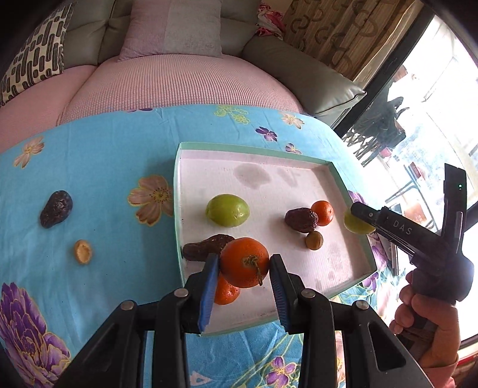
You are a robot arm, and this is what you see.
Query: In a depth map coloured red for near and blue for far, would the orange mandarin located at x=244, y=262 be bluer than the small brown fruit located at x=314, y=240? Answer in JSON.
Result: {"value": "no"}
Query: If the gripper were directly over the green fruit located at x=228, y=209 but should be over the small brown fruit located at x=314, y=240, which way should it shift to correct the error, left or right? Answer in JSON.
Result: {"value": "right"}
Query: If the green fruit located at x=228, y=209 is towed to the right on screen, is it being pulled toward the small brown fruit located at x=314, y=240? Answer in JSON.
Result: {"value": "yes"}
